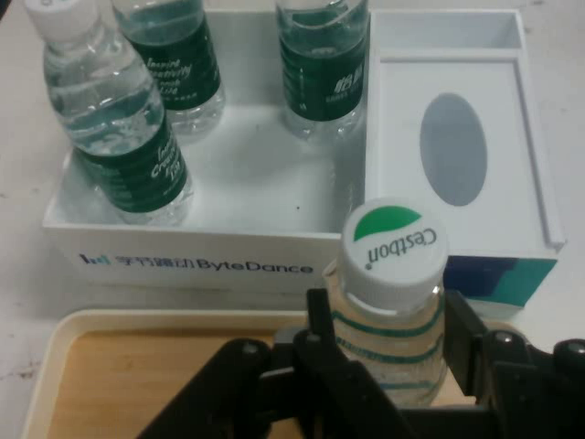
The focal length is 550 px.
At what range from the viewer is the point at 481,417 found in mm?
109

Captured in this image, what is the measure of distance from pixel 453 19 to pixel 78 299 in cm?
33.5

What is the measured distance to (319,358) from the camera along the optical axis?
4.89 inches

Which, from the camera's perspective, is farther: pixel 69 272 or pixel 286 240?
pixel 69 272

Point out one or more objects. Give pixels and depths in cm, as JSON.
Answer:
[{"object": "white-and-blue box", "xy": [229, 196], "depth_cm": 42.4}, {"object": "tray", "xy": [138, 367], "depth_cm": 35.8}]

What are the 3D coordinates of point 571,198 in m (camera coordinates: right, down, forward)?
(0.203, -0.014, 0.406)

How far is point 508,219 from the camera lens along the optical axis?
0.32m

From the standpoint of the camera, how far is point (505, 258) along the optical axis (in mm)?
309

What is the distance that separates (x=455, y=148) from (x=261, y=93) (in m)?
0.19

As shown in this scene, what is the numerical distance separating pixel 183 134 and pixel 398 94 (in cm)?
17.8

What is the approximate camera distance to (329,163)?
43.4cm

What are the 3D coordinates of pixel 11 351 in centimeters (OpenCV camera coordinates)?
(-18.8, 8.9, 37.2)

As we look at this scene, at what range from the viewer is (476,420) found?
109 mm

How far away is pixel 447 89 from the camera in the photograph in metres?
0.37

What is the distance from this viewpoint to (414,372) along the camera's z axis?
6.94 inches

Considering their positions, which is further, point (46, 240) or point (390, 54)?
point (46, 240)

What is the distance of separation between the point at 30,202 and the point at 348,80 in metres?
0.26

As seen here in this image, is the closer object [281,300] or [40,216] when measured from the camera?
[281,300]
